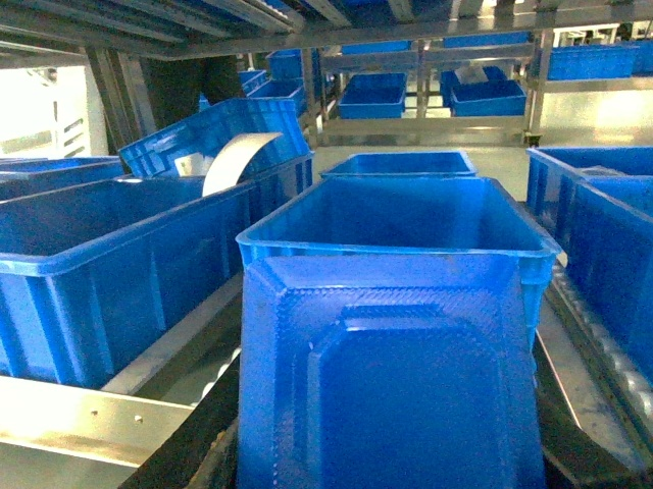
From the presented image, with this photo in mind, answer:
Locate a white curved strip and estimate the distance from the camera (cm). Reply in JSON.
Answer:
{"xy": [237, 157], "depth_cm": 80.2}

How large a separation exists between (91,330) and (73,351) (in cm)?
2.7

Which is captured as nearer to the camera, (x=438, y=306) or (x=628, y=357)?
(x=438, y=306)

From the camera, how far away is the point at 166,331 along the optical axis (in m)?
0.569

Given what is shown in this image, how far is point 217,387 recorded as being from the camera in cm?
7.7

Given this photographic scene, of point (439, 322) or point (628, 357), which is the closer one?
point (439, 322)

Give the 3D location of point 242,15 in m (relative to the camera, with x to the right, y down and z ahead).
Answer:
(-0.203, -0.519, 0.885)

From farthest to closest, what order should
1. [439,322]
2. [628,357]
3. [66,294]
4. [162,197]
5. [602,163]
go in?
[602,163], [162,197], [628,357], [66,294], [439,322]

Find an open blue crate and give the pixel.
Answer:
[398,218]

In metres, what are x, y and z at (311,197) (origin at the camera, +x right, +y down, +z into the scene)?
(-0.041, -0.098, 0.695)

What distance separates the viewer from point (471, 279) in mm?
64

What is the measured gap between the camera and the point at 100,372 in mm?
474

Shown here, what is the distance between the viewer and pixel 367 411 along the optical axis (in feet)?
0.201

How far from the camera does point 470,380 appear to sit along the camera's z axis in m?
0.062

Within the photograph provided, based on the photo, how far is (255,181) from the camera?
0.853 m

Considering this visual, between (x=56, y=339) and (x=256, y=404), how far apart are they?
47.6cm

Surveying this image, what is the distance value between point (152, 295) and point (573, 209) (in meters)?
0.688

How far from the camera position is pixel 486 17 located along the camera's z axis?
952 mm

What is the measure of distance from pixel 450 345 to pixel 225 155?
0.822 meters
